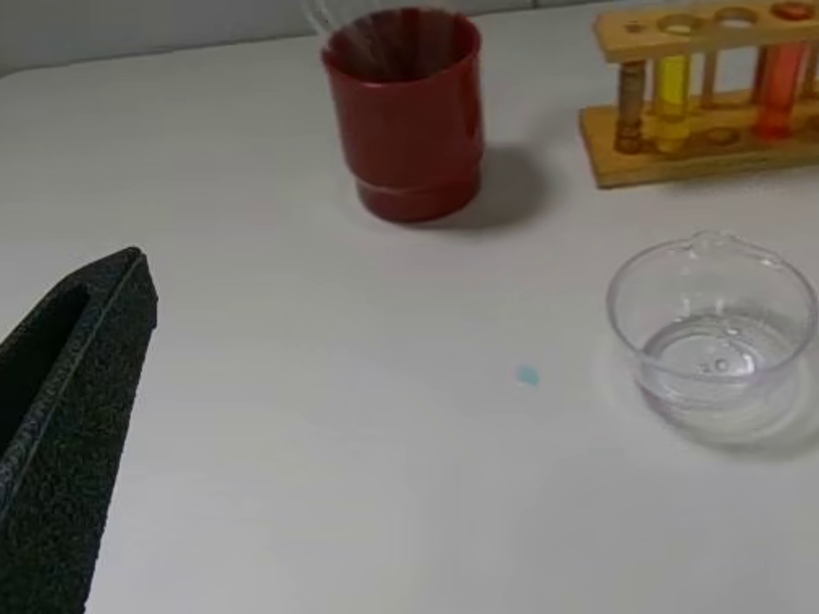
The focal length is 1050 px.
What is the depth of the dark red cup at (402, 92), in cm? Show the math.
Actual size ~ 11.4 cm
Edges: (399, 10), (408, 222)
Apparent size = sqrt((408 - 399)**2 + (222 - 10)**2) = 212 px
Distance = focal length * actual size / apparent size = 1050 * 11.4 / 212 = 56.5 cm
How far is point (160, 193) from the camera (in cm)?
59.9
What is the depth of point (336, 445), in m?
0.456
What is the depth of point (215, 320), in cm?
51.8
